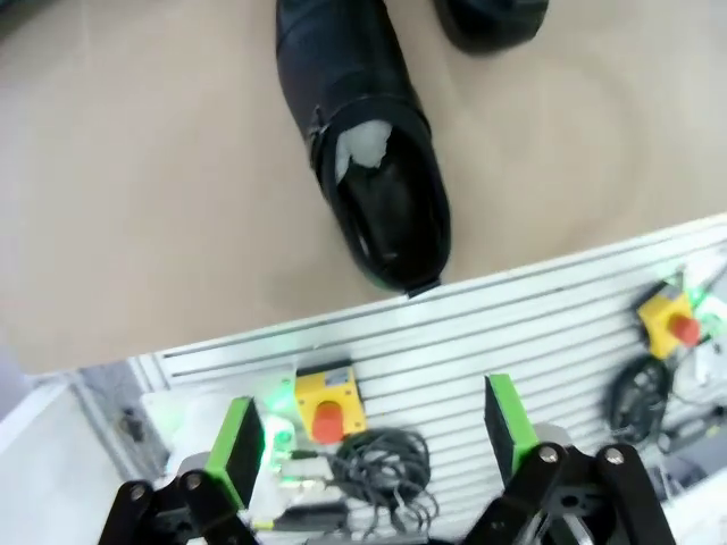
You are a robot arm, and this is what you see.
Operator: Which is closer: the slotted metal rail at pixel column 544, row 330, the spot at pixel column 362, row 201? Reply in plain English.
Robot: Out of the slotted metal rail at pixel column 544, row 330 and the spot at pixel column 362, row 201, closest to the camera is the spot at pixel column 362, row 201.
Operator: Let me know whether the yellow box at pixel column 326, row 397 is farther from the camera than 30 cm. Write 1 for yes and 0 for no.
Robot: 1
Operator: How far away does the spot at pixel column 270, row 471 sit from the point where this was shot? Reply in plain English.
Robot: Measured from the camera, the spot at pixel column 270, row 471 is 46.7 cm away.
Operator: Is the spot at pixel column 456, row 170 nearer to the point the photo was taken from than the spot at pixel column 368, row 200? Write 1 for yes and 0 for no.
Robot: 0
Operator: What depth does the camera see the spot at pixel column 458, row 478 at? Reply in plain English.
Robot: The spot at pixel column 458, row 478 appears at a camera distance of 58.7 cm.
